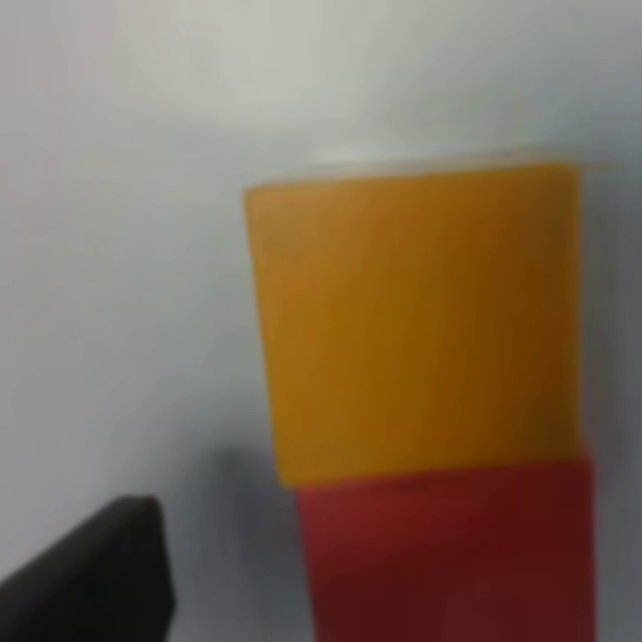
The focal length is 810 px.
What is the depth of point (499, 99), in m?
0.13
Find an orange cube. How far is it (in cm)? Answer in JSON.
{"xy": [421, 321], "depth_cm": 10.5}
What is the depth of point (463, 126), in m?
0.13
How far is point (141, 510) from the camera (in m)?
0.11
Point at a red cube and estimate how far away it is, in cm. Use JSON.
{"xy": [450, 549], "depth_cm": 11.6}
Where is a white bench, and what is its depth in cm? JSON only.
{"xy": [121, 202], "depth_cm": 13.5}
